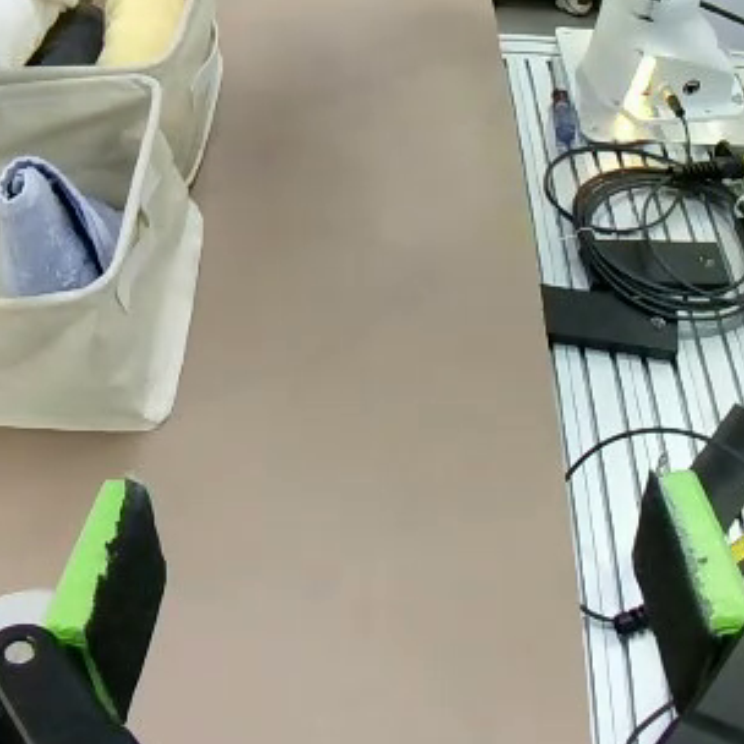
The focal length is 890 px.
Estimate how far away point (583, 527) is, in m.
0.689
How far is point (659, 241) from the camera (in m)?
0.918
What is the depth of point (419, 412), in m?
0.596
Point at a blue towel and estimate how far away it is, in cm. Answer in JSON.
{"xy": [55, 233], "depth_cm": 46.5}
